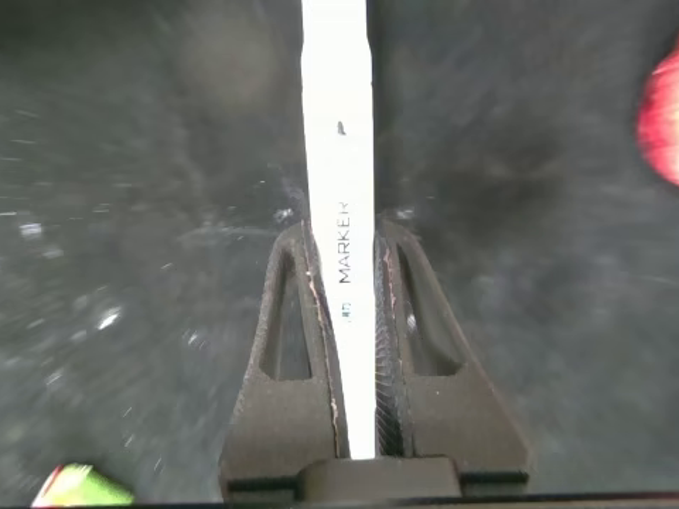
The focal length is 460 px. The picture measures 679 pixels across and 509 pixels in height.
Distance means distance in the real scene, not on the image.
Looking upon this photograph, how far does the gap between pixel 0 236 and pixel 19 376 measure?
0.159 feet

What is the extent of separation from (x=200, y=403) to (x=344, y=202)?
9.4cm

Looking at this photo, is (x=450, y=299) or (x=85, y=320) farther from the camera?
(x=450, y=299)

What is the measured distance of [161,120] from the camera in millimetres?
128

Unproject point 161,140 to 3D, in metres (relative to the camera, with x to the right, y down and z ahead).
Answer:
(-0.052, -0.033, 0.130)

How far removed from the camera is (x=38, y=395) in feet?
0.48

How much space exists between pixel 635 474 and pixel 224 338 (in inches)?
7.32

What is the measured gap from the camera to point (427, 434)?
0.264 ft

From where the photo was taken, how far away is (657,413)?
0.20 m

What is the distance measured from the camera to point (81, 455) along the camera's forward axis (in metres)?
0.16

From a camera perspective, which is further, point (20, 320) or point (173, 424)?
point (173, 424)

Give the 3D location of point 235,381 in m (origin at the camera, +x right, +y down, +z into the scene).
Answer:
(-0.037, 0.044, 0.158)

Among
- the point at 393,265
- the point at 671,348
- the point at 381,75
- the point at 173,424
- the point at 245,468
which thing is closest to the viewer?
the point at 245,468

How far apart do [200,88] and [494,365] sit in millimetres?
140

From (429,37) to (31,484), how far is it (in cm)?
20.3

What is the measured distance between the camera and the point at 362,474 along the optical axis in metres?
0.07

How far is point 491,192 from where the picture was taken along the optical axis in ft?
0.50

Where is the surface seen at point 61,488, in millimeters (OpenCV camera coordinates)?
(-94, 79, 146)

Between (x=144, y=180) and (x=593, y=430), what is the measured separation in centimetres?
19.6

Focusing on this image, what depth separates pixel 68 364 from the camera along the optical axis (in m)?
0.14

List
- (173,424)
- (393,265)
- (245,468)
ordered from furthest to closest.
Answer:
(173,424)
(393,265)
(245,468)

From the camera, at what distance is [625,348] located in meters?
0.18

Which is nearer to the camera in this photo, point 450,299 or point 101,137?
point 101,137
